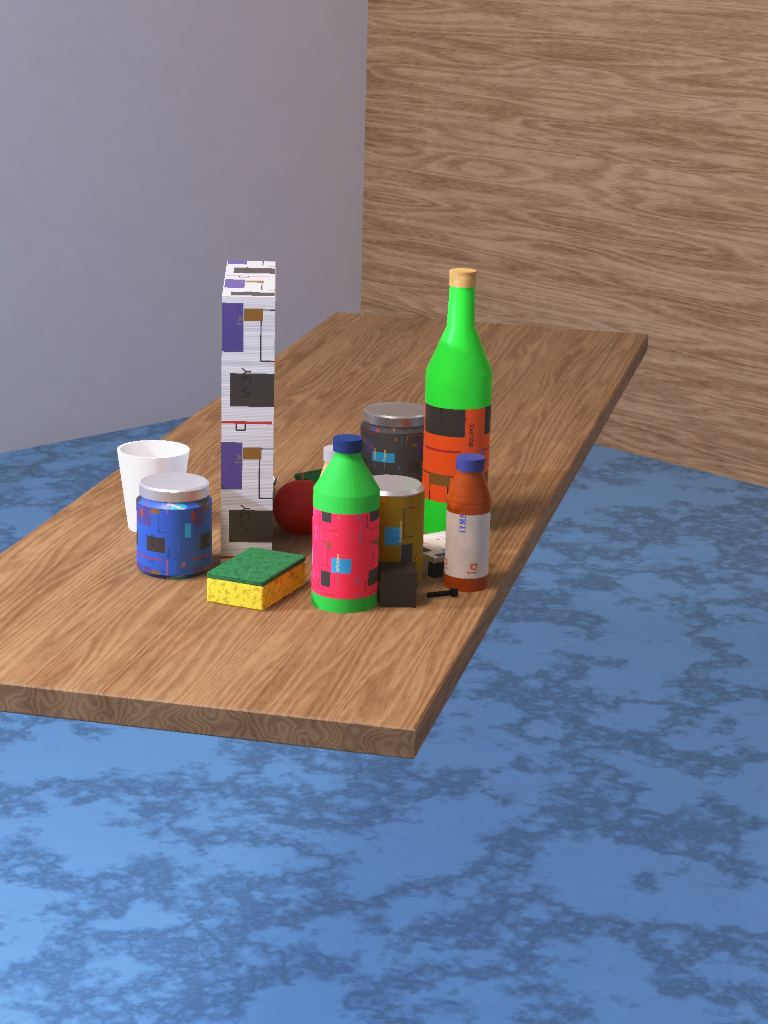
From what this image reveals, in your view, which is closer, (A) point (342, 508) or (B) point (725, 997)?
(A) point (342, 508)

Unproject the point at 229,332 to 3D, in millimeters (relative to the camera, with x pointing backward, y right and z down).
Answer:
(-2244, -162, -189)

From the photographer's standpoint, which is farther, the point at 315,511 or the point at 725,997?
the point at 725,997

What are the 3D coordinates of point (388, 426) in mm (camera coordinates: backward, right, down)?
(-2529, 5, -101)

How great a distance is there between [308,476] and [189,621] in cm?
43.1

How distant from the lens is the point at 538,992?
3.17 meters

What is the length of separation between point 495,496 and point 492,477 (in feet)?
0.29

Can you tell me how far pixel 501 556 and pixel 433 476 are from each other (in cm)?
12.9

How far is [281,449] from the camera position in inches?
110.25

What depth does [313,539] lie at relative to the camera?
7.137 feet

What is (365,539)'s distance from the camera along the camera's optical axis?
2157mm

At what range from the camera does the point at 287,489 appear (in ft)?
7.90

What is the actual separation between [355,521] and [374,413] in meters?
0.41

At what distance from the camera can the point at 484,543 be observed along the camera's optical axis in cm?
224.1

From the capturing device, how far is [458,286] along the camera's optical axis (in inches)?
93.79

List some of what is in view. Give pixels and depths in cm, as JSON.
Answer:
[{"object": "box", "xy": [247, 406], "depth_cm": 226.7}, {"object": "jar", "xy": [174, 525], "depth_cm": 224.0}]

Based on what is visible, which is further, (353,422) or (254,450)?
(353,422)

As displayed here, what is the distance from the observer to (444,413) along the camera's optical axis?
2.40 metres
